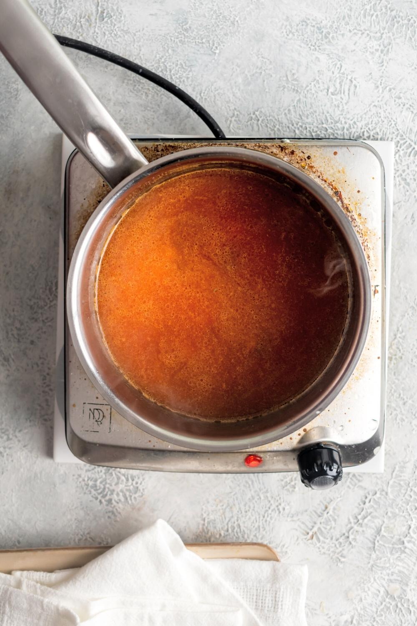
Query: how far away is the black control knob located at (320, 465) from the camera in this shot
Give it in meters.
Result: 0.511 metres
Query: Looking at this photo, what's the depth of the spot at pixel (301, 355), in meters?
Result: 0.528 metres
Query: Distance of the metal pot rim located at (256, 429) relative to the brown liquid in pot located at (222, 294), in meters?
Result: 0.094 metres
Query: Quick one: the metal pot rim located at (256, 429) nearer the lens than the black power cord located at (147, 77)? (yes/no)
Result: yes
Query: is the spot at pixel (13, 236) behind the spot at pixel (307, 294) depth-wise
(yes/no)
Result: yes
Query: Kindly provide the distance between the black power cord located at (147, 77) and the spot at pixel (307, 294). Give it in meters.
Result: 0.213 metres
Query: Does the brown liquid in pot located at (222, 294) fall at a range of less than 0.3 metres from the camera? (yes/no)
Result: no
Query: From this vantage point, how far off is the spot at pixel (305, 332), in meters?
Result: 0.527 metres
